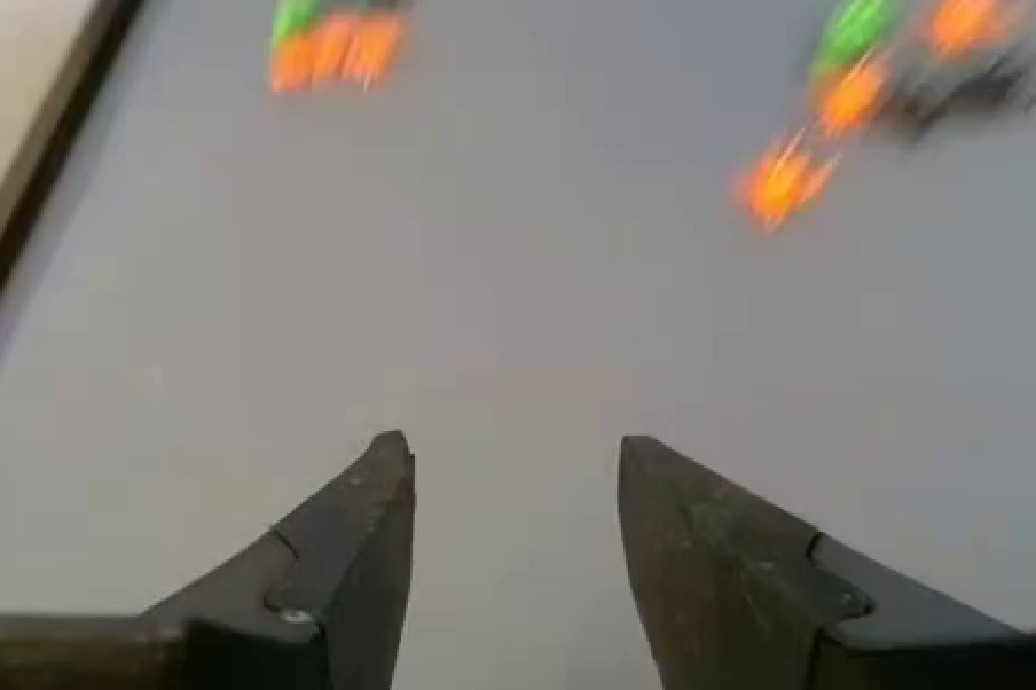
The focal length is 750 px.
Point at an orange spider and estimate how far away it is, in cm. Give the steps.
Position in the image: (782, 182)
Endpoints: (761, 160), (810, 202)
Apparent span = √((810 - 761)² + (202 - 160)²) = 65 px
Real span ≈ 2.5 cm
Depth = focal length × real span / apparent span = 750 × 2.5 / 65 = 28.8 cm
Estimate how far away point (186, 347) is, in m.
0.346
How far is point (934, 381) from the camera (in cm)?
23.9
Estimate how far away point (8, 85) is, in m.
0.475
